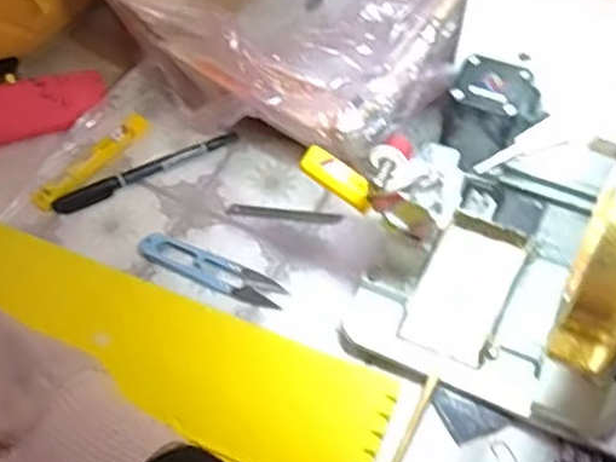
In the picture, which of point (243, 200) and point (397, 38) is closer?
point (397, 38)

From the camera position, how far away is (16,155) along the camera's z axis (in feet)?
1.837

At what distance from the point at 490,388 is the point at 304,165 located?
16.6cm

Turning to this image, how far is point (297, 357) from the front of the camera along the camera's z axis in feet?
1.458

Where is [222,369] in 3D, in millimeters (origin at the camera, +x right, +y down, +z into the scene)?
(-51, 83, 453)

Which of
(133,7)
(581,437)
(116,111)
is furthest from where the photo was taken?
(116,111)

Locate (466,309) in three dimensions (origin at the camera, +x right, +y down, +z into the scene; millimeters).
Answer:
(103, 51, 505)

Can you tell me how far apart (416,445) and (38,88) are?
379 mm

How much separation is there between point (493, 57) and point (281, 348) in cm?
21.5

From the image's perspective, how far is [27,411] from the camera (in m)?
0.287

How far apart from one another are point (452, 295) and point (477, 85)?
0.454ft

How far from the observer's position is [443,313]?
50.0cm

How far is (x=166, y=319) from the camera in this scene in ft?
1.523

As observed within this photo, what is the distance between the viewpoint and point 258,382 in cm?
44.6

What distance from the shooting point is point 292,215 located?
0.528 m

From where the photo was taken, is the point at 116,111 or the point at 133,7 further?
the point at 116,111

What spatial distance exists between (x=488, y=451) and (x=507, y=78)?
8.44 inches

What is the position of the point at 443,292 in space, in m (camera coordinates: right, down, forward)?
(0.088, 0.040, 0.505)

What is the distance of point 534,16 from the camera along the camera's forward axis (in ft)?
1.456

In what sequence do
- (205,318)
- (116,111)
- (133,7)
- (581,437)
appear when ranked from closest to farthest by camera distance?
(581,437) → (205,318) → (133,7) → (116,111)

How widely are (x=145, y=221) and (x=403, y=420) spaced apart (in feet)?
0.728

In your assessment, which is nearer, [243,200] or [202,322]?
[202,322]

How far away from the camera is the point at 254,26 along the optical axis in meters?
0.576
